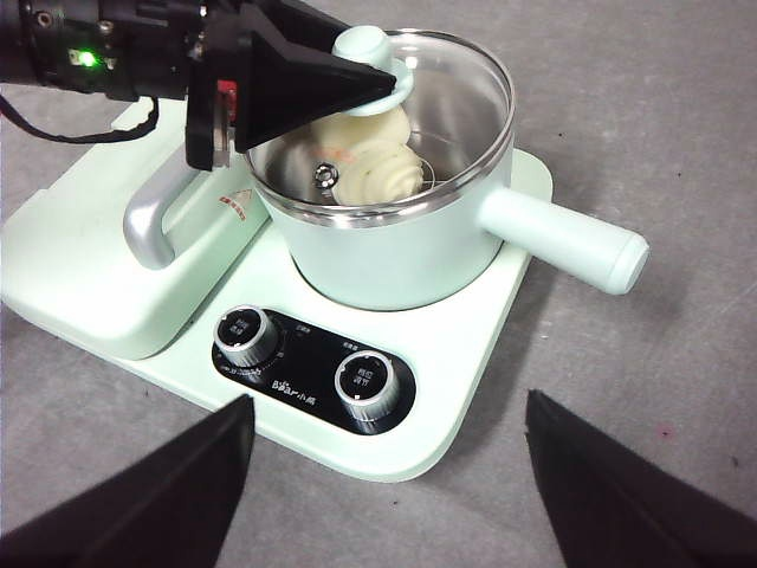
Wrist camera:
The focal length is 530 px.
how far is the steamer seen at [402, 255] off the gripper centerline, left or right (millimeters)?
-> 7 mm right
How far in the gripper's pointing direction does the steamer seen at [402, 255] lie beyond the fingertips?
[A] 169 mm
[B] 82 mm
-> A
